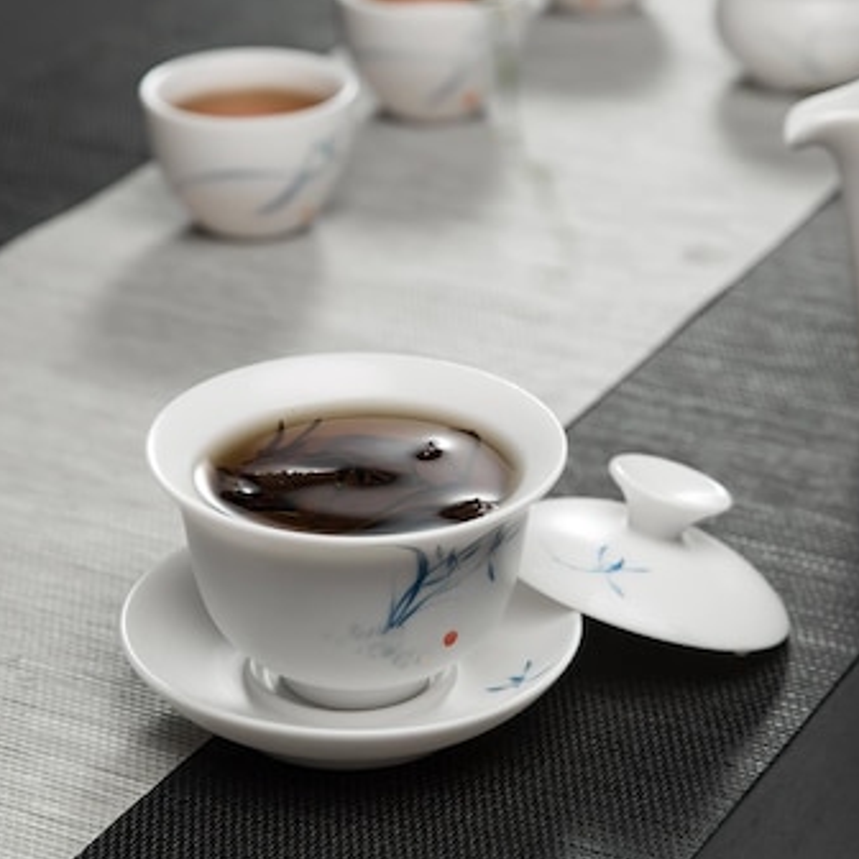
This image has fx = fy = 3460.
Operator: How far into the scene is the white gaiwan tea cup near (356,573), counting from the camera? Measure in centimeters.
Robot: 76.0 centimeters.
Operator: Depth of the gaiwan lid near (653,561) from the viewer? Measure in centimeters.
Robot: 83.5 centimeters.
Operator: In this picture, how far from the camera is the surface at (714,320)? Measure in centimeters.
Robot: 102.7 centimeters.
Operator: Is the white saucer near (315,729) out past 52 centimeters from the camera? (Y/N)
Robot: Y.
